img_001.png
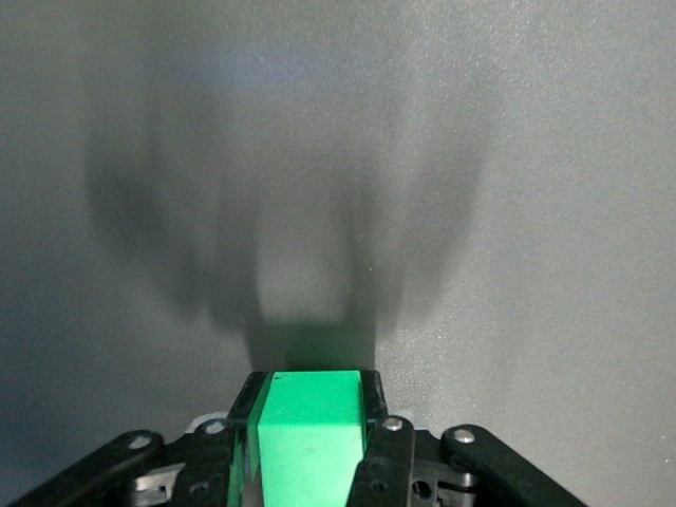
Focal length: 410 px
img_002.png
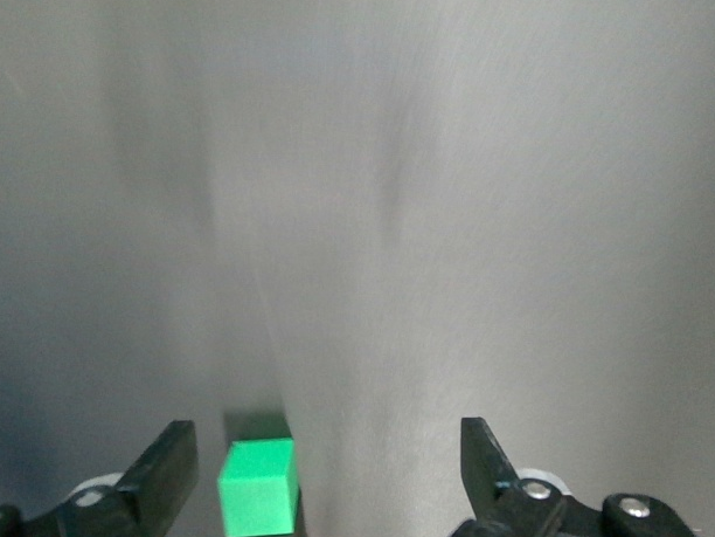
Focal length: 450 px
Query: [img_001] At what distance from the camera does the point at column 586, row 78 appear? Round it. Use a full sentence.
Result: The point at column 586, row 78 is at a depth of 0.13 m.
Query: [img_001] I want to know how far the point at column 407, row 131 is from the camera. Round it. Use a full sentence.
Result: Along the camera's viewing axis, the point at column 407, row 131 is 0.14 m out.
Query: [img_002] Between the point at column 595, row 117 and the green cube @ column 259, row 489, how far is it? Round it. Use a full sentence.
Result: The distance separating the green cube @ column 259, row 489 and the point at column 595, row 117 is roughly 0.26 m.
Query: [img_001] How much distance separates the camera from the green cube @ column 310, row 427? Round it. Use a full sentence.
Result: The range from the camera to the green cube @ column 310, row 427 is 0.12 m.
